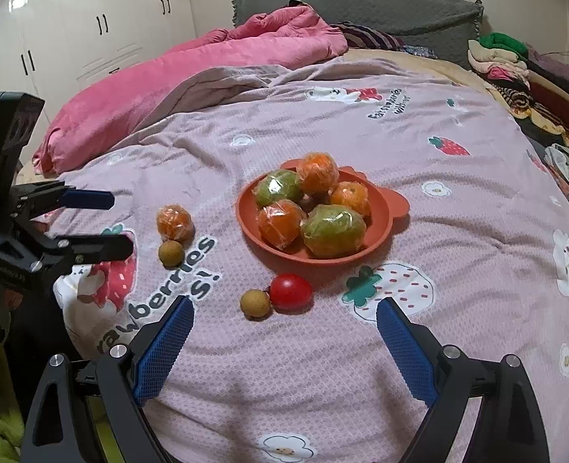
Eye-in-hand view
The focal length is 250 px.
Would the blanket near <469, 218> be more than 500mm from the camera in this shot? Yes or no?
no

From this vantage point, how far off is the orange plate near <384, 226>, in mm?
203mm

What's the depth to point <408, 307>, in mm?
169mm

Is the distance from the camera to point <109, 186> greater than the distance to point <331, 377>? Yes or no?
yes

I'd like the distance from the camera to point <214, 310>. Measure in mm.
192mm

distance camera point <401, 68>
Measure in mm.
645mm

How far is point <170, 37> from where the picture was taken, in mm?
1849mm

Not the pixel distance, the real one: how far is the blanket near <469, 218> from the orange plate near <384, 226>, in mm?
108mm

